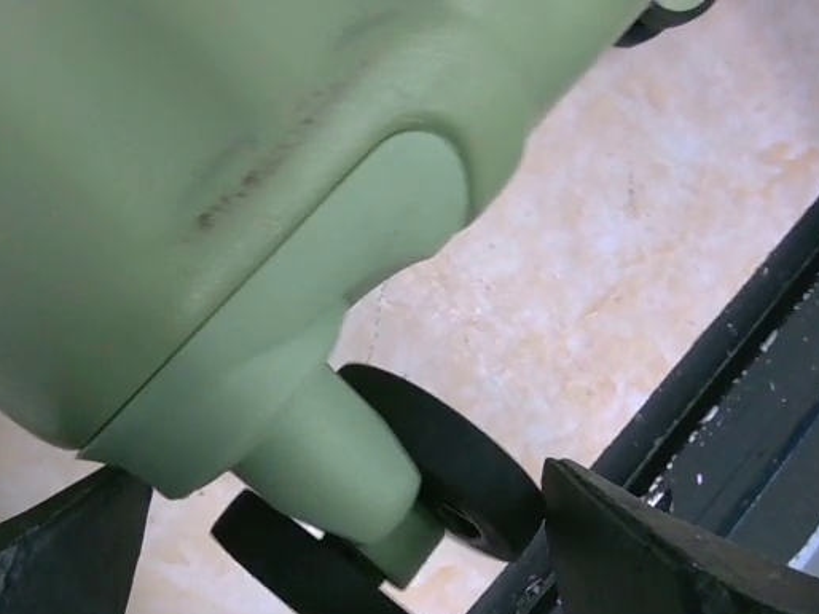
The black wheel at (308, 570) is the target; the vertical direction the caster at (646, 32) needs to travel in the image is down.
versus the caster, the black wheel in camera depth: closer
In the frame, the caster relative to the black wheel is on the right.
